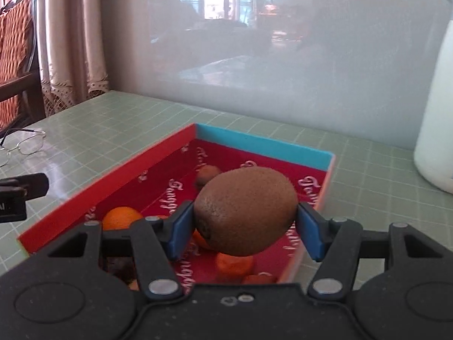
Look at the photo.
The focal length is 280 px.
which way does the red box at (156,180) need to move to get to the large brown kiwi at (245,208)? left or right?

right

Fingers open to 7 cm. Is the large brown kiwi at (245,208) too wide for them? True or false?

False.

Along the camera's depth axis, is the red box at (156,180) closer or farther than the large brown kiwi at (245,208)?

farther

